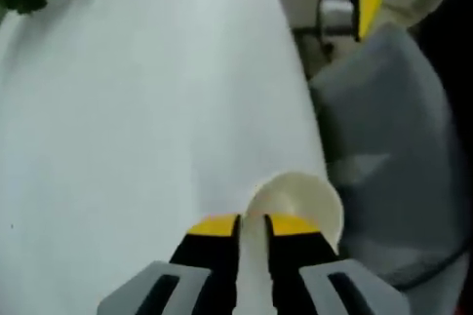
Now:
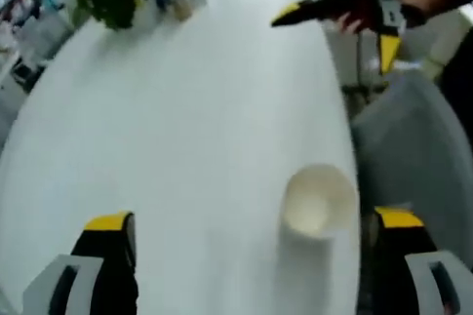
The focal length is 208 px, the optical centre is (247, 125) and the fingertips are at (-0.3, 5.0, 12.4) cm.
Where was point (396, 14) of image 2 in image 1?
out of view
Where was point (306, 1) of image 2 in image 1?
out of view
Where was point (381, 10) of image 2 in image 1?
out of view
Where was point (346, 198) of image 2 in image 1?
[325, 203]
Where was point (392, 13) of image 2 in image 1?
out of view
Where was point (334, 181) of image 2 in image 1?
[307, 187]
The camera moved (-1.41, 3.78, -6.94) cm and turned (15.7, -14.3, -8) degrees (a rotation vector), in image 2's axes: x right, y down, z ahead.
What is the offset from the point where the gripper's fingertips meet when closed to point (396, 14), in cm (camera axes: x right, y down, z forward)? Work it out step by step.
Same point in image 1: out of view, so can't triangulate
Depth: about 17.4 cm
Right of the camera: about 17.8 cm
Down from the camera: about -13.4 cm
From the fingertips = (right, down, depth) - fingertips = (17.8, -13.4, 17.4) - (-0.3, 5.0, 12.4) = (18.1, -18.4, 5.0) cm
Between the fingers? no
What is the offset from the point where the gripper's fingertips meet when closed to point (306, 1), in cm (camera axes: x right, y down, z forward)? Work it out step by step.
Same point in image 1: out of view, so can't triangulate
Depth: about 24.2 cm
Right of the camera: about 8.1 cm
Down from the camera: about -17.2 cm
From the fingertips = (right, down, depth) - fingertips = (8.1, -17.2, 24.2) - (-0.3, 5.0, 12.4) = (8.4, -22.2, 11.8) cm
Between the fingers? no
